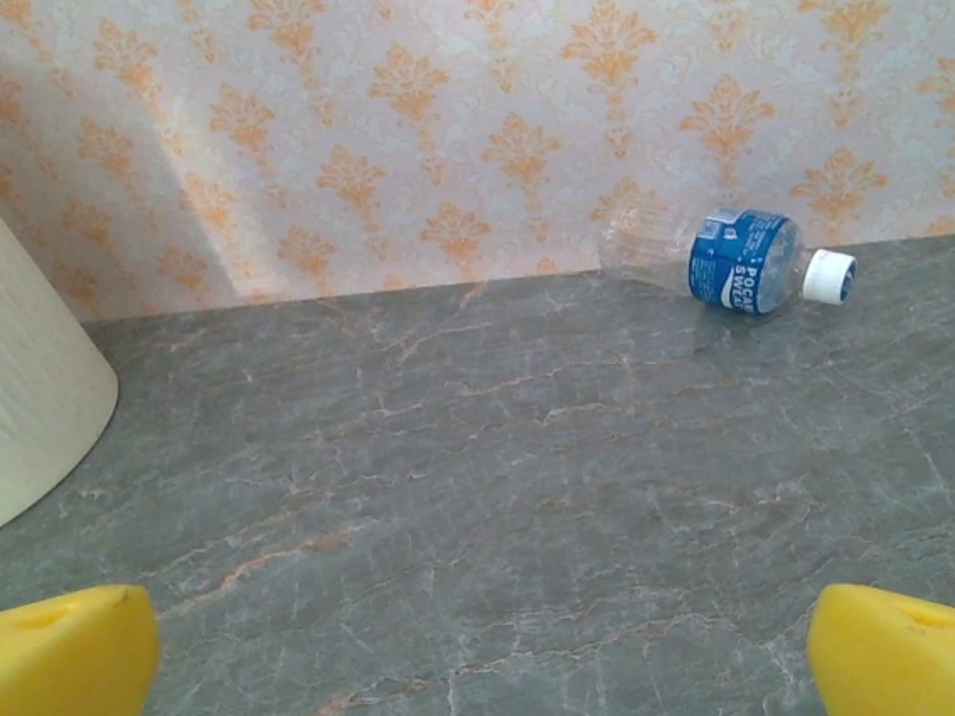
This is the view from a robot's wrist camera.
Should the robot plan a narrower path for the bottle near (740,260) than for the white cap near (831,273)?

no

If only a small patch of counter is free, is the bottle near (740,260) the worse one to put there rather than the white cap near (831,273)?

yes

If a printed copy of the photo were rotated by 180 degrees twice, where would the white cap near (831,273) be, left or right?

right

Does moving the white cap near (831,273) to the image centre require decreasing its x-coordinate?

yes

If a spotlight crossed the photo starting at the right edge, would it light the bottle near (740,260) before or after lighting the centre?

before

